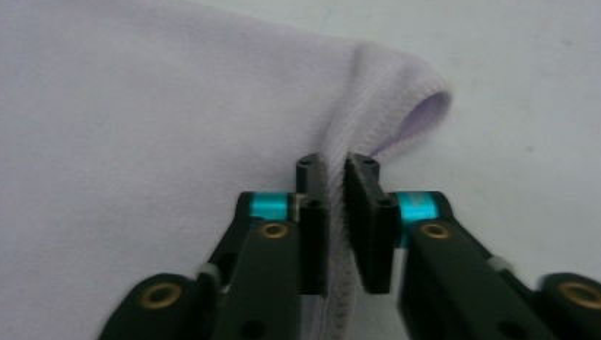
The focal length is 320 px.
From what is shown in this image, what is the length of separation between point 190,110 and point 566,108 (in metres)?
0.150

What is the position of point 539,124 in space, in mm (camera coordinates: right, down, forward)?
(90, -17, 118)

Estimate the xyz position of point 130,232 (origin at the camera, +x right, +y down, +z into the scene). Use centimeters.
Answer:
(-6.3, 2.3, 11.7)

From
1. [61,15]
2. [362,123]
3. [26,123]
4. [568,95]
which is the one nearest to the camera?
[362,123]

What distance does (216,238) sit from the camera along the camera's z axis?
0.369 ft

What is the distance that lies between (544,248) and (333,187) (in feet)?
0.237

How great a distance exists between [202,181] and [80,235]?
0.162ft

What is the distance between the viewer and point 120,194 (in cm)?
12.4

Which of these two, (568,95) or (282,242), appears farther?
(568,95)

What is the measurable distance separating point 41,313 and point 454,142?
0.524 feet

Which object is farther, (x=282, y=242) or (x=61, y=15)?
(x=61, y=15)

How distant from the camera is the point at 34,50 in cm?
16.2

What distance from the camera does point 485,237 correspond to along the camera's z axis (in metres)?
0.104

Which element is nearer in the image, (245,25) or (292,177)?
(292,177)

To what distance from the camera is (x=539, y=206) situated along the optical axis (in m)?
0.107

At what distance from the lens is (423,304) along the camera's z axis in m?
0.062

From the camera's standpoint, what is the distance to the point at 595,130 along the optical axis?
115 mm

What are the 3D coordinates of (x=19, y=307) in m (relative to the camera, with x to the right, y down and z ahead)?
(-0.099, 0.048, 0.111)

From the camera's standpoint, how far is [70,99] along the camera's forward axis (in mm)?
146

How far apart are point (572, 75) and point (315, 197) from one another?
0.401 ft

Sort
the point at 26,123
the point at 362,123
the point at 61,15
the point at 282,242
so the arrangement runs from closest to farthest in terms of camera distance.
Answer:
the point at 282,242 < the point at 362,123 < the point at 26,123 < the point at 61,15

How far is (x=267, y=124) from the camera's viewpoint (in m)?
0.128

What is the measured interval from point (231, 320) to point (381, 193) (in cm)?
4.7
